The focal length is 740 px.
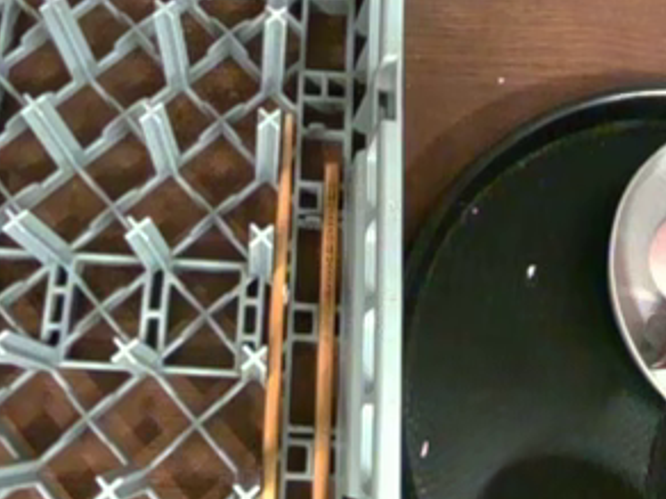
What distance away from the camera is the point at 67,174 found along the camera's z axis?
39.4 cm

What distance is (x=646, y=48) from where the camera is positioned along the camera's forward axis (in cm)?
46.6

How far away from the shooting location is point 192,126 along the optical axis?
1.351ft

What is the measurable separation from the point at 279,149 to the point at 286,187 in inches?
1.04

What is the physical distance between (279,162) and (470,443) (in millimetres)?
177

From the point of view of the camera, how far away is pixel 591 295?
0.420m

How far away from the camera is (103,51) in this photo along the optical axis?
0.420 m

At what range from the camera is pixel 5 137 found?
39.7 cm

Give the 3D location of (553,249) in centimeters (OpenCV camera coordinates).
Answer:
(12.3, -0.1, 42.3)

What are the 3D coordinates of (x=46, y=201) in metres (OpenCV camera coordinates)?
(-0.156, -0.026, 0.395)

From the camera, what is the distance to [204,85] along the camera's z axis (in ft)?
1.379

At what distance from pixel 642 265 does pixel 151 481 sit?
0.931ft

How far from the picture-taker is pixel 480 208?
42.4 centimetres

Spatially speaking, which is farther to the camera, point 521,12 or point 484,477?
point 521,12

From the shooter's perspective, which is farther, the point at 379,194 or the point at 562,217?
the point at 562,217

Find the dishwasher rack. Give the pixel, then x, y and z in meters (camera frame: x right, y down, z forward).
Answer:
(386, 119), at (0.023, -0.058, 0.327)

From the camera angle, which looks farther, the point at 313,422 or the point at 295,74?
the point at 295,74

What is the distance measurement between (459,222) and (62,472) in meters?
0.245
